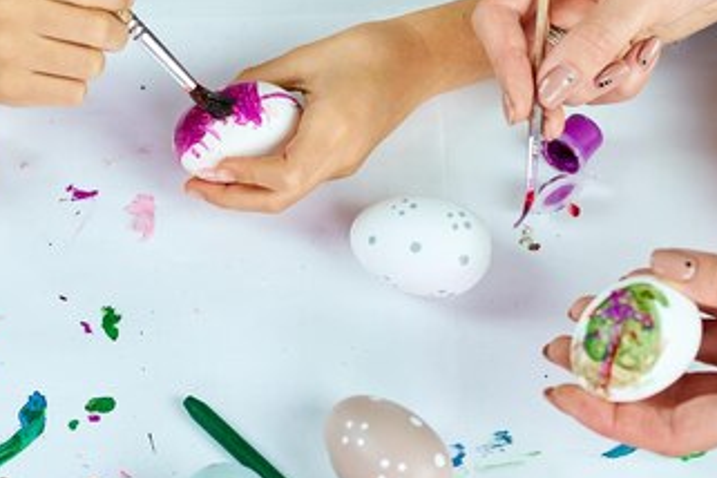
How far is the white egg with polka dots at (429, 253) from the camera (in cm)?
75.0
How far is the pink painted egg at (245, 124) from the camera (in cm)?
76.0
